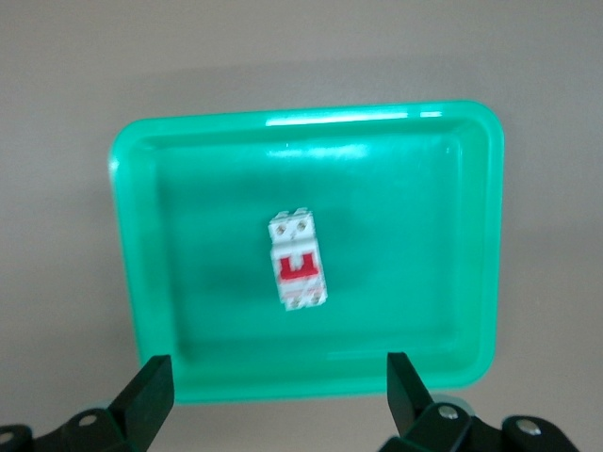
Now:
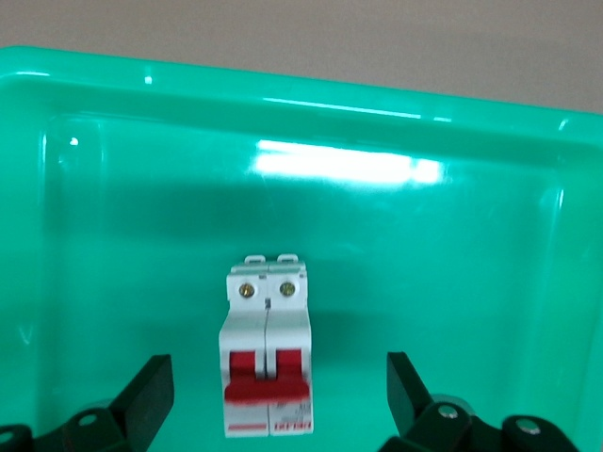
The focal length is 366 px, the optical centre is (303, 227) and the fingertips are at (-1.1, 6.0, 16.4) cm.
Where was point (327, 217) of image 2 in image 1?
[320, 183]
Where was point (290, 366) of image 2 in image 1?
[308, 261]
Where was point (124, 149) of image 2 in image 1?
[197, 162]
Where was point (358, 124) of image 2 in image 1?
[329, 129]
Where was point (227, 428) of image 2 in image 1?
[282, 296]
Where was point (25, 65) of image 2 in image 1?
[146, 130]
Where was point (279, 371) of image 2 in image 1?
[303, 264]
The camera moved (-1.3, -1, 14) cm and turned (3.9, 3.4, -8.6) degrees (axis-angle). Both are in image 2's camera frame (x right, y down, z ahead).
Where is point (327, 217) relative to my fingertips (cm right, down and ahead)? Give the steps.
In image 1: (320, 183)
Lens distortion: small
Corrected for the turn = (320, 183) rotated by (-3.9, -3.4, 8.6) degrees = (303, 209)
Parallax in x = 303 − 327 = -24 px
Pixels from centre = 303 − 303 = 0 px
Depth = (focal length × move right − pixels from centre × move ahead) ÷ parallax = (366 × (-1.3) − 0 × 14) ÷ (-24) = (-475.8 − 0) ÷ (-24) = -475.8 ÷ (-24) = 19.8 cm
Right of the camera = (x − centre x) × depth ÷ focal length = (327 − 303) × 19.8 ÷ 366 = 1.3 cm
Down from the camera = (y − centre y) × depth ÷ focal length = (217 − 227) × 19.8 ÷ 366 = -0.5 cm
From the fingertips = (right, down, depth) − fingertips = (1.3, -0.5, 19.8) − (-1.1, 6.0, 16.4) = (2.4, -6.5, 3.4) cm
If I closed now, would that point be between the fingertips? no
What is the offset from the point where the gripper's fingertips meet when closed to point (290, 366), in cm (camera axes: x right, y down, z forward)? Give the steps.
In image 1: (308, 261)
Lens distortion: small
Corrected for the turn = (308, 261) rotated by (-3.9, -3.4, 8.6) degrees = (279, 285)
Parallax in y = 285 − 366 = -81 px
Pixels from centre = 285 − 227 = 58 px
Depth = (focal length × move down − pixels from centre × move ahead) ÷ parallax = (366 × (-1) − 58 × 14) ÷ (-81) = (-366 − 812) ÷ (-81) = -1178 ÷ (-81) = 14.5 cm
Right of the camera = (x − centre x) × depth ÷ focal length = (290 − 303) × 14.5 ÷ 366 = -0.5 cm
Down from the camera = (y − centre y) × depth ÷ focal length = (366 − 227) × 14.5 ÷ 366 = 5.5 cm
From the fingertips = (right, down, depth) − fingertips = (-0.5, 5.5, 14.5) − (-1.1, 6.0, 16.4) = (0.6, -0.5, -1.9) cm
If I closed now, would that point be between the fingertips? yes
